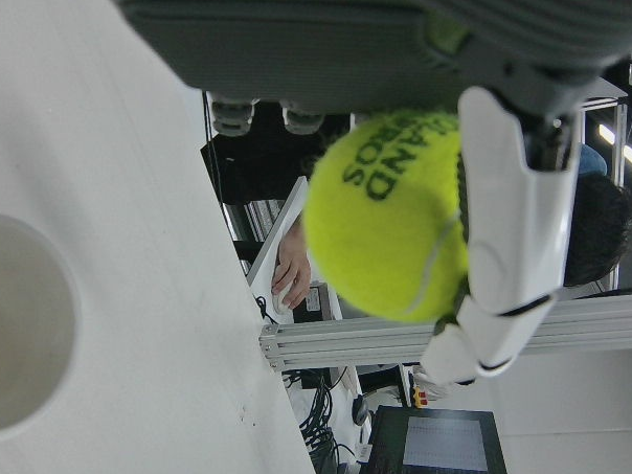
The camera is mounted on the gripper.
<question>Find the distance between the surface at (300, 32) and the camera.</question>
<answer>In camera coordinates, the surface at (300, 32) has a depth of 79 millimetres.</answer>
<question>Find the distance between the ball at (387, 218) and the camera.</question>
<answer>In camera coordinates, the ball at (387, 218) has a depth of 122 millimetres.</answer>
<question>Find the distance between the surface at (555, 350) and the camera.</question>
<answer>In camera coordinates, the surface at (555, 350) has a depth of 577 millimetres.</answer>
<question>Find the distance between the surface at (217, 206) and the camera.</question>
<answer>In camera coordinates, the surface at (217, 206) has a depth of 615 millimetres.</answer>
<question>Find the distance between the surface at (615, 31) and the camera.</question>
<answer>In camera coordinates, the surface at (615, 31) has a depth of 61 millimetres.</answer>
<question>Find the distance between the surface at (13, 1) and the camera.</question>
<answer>In camera coordinates, the surface at (13, 1) has a depth of 345 millimetres.</answer>
